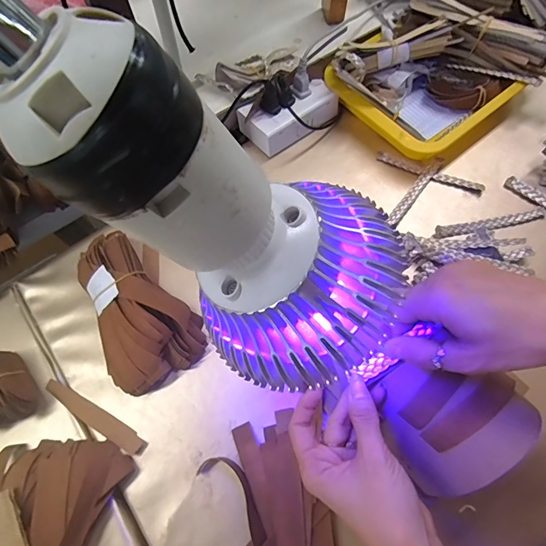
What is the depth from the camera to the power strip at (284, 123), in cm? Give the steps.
Edge pixels: (243, 134), (337, 96)
Real size across the view ≈ 13.7 cm
Size in the image = √((337 − 243)² + (134 − 96)²) = 101 px
Focal length ≈ 380 px
Depth = focal length × real size ÷ size in the image = 380 × 13.7 ÷ 101 = 51.5 cm
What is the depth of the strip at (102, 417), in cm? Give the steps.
Edge pixels: (46, 384), (143, 450)
Real size across the view ≈ 11.7 cm
Size in the image = √((143 − 46)² + (450 − 384)²) = 117 px
Depth = focal length × real size ÷ size in the image = 380 × 11.7 ÷ 117 = 38.0 cm
